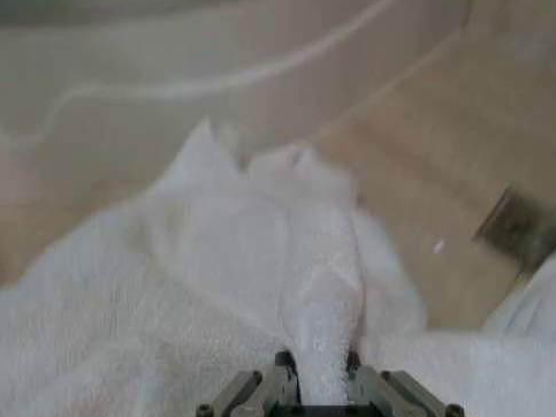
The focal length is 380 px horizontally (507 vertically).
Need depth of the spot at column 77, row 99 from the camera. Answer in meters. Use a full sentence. The estimated depth of the spot at column 77, row 99 from the camera is 0.418m.
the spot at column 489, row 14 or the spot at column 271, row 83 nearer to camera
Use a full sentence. Comparing the spot at column 489, row 14 with the spot at column 271, row 83, the nearer to the camera is the spot at column 271, row 83.
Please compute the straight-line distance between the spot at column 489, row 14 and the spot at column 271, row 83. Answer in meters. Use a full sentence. The vector from the spot at column 489, row 14 to the spot at column 271, row 83 has a length of 0.467m.
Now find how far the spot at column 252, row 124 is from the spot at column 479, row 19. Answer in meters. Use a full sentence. The straight-line distance between the spot at column 479, row 19 and the spot at column 252, row 124 is 0.492m.
